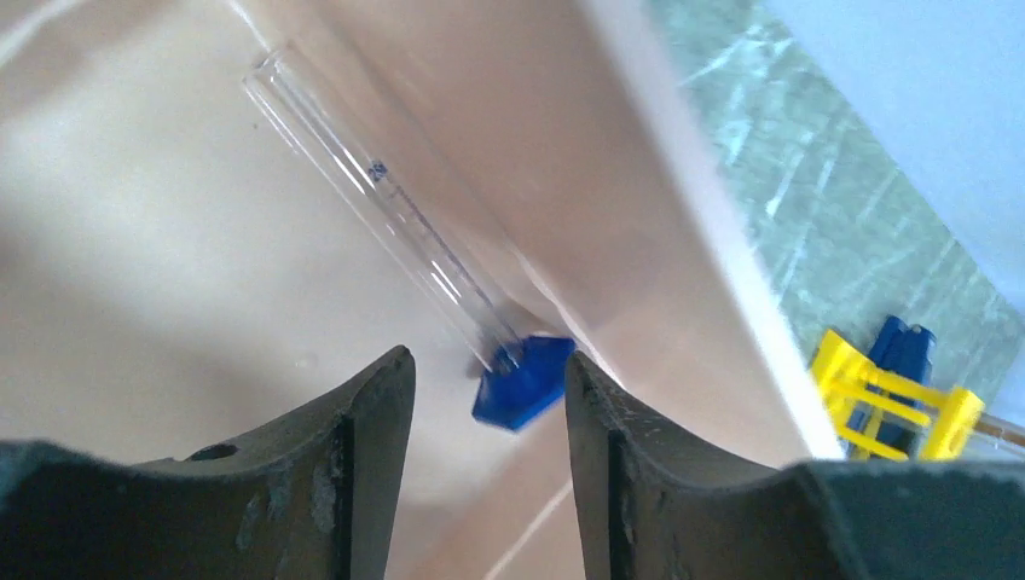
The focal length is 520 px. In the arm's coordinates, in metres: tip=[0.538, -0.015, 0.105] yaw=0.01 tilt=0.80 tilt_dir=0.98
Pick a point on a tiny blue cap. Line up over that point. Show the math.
Tiny blue cap: at (521, 389)
Going straight down, the gripper lands at: (391, 285)
Error right in the image ≈ 0.047 m
Error up in the image ≈ -0.045 m
Image right, in the arm's axes = (cos(yaw), sin(yaw)) = (cos(0.01), sin(0.01)) = (1.000, 0.010)
Image up, in the arm's axes = (-sin(yaw), cos(yaw)) = (-0.010, 1.000)
Move = error right × image right + error up × image up = 0.047 × (1.000, 0.010) + (-0.045) × (-0.010, 1.000) = (0.047, -0.045) m
New position = tip + move = (0.538, -0.015) + (0.047, -0.045) = (0.585, -0.060) m
Length of the move = √(0.047² + (-0.045)²) = 0.065 m
Lined up before moving (within 0.02 m)? 0.065 ≥ 0.02, so no
